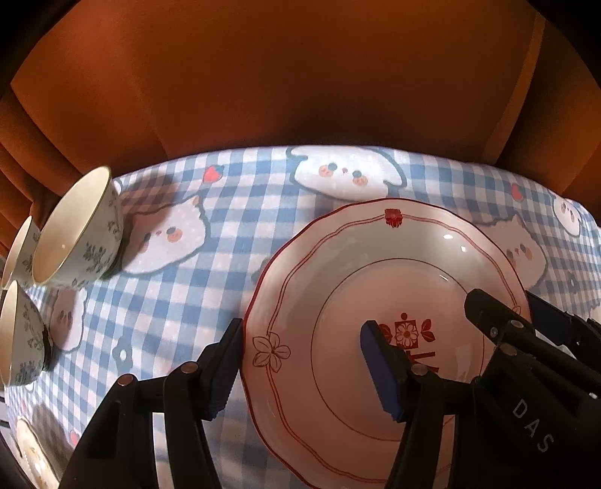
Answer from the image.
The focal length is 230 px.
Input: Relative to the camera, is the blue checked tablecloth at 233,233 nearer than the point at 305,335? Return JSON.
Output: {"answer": false}
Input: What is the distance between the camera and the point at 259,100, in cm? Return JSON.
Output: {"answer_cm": 16.9}
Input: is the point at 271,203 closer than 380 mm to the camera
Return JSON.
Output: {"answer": true}
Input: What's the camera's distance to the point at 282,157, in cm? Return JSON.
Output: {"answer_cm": 20.5}
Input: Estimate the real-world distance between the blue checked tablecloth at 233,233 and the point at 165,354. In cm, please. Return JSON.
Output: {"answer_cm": 10.6}
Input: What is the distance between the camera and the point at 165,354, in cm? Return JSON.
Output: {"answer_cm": 13.5}
